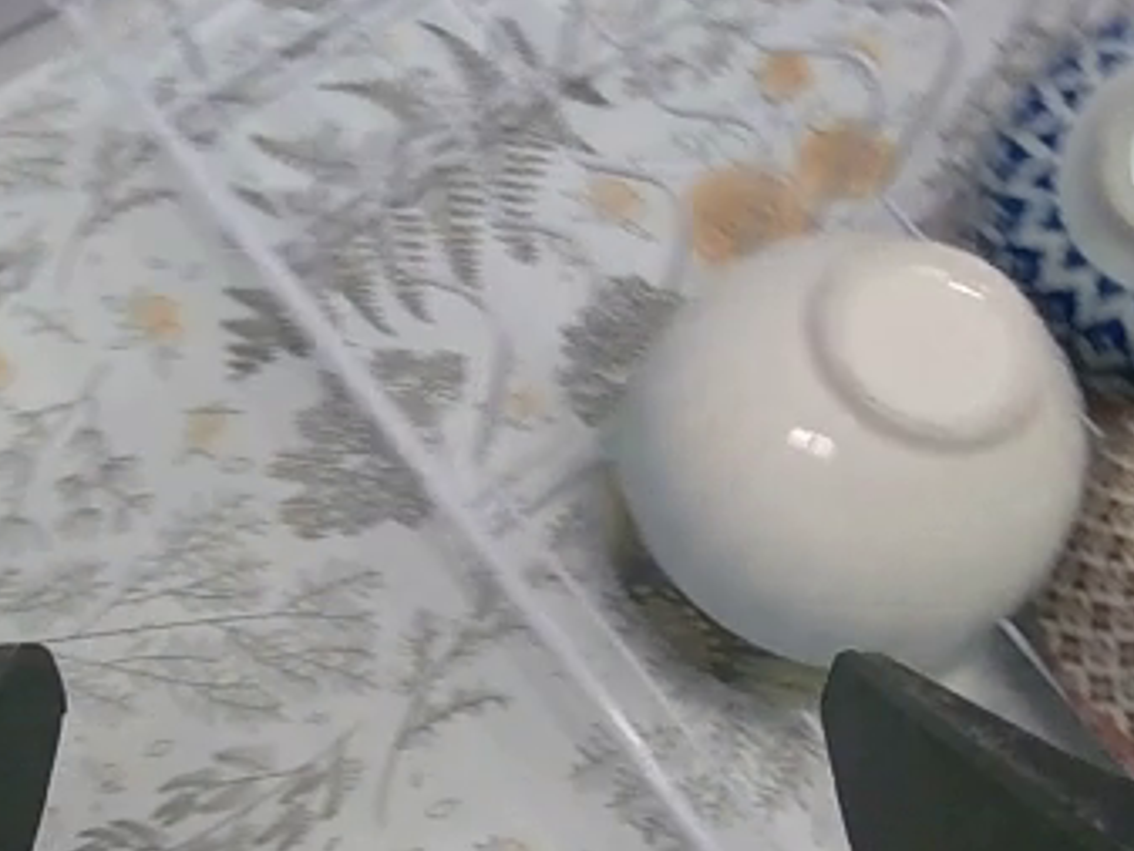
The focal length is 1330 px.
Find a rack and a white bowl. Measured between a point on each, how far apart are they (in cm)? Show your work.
Rack: at (445, 112), depth ≈ 44.6 cm
White bowl: at (849, 442), depth ≈ 29.8 cm
Offset across the image ≈ 15.1 cm
Depth offset = 44.6 - 29.8 = 14.8 cm
Straight-line distance = √(offset across the image² + depth offset²) = √(15.1² + 14.8²) = 21.1 cm
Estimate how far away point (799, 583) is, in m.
0.305
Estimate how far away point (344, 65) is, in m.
0.454
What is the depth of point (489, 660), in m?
0.390
